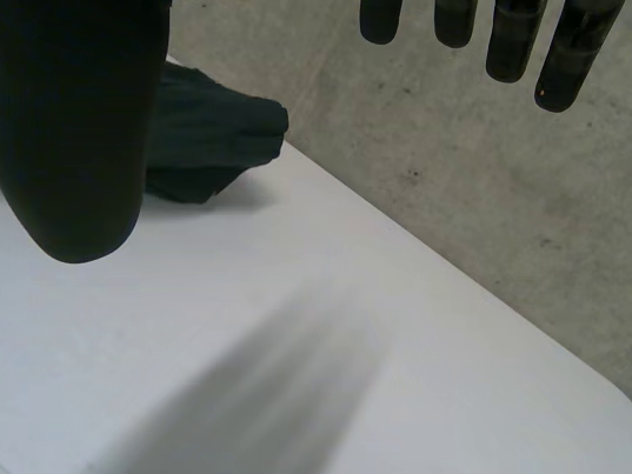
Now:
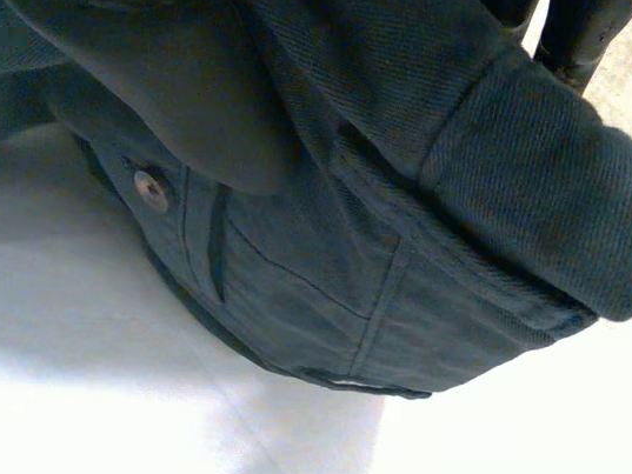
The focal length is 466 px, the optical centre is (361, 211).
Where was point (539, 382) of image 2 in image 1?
[286, 269]
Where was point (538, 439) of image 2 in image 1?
[263, 315]
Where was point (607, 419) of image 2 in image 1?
[352, 293]
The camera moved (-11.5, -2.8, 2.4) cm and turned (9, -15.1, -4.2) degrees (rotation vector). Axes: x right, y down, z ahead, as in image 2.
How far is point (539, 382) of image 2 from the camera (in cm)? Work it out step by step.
In image 1: (286, 269)
Lens distortion: small
Corrected for the turn = (286, 269) rotated by (-9, 15.1, 4.2) degrees = (402, 344)
Shift in x = 402 - 539 = -137 px
Pixels from centre = 402 - 361 = 41 px
Depth = (focal length · move right - pixels from centre · move ahead) / shift = (466 · (-11.5) - 41 · 2.4) / (-137) = (-5359 - 98.4) / (-137) = -5457.4 / (-137) = 39.8 cm
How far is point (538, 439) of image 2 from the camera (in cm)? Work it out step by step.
In image 1: (263, 315)
Lens distortion: small
Corrected for the turn = (263, 315) rotated by (-9, 15.1, 4.2) degrees = (375, 389)
Shift in x = 375 - 538 = -163 px
Pixels from centre = 375 - 361 = 14 px
Depth = (focal length · move right - pixels from centre · move ahead) / shift = (466 · (-11.5) - 14 · 2.4) / (-163) = (-5359 - 33.6) / (-163) = -5392.6 / (-163) = 33.1 cm
